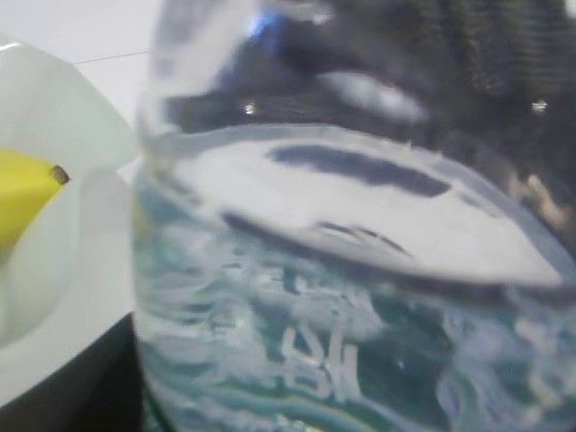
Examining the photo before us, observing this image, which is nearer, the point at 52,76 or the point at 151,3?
the point at 52,76

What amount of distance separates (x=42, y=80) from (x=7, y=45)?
0.082ft

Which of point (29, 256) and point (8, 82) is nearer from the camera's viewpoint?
point (29, 256)

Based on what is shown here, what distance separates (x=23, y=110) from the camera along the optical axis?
0.647 feet

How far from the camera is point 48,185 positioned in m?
0.160

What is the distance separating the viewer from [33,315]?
0.547 feet

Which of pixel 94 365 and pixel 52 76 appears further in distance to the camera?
pixel 52 76

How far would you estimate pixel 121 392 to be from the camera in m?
0.095

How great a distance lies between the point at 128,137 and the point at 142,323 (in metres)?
0.173

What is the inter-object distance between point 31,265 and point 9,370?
0.128 feet

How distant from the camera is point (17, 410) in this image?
0.076 m

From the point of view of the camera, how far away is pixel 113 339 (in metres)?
0.100

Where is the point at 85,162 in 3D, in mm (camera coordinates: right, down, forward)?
(-70, -18, 177)

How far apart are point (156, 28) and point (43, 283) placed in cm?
26.1

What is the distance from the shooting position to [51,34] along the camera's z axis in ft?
1.140

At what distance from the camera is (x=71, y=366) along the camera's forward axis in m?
0.089

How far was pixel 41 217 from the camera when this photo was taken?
165 mm

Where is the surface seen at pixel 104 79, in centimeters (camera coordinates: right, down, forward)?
(-11.1, -8.2, 30.9)

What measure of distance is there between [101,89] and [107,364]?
0.800 ft

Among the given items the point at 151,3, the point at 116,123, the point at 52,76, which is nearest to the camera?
the point at 52,76

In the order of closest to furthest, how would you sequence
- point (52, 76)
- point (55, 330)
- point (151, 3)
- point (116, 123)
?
point (55, 330), point (52, 76), point (116, 123), point (151, 3)

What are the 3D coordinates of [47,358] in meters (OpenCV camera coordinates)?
(-0.073, 0.043, 0.156)
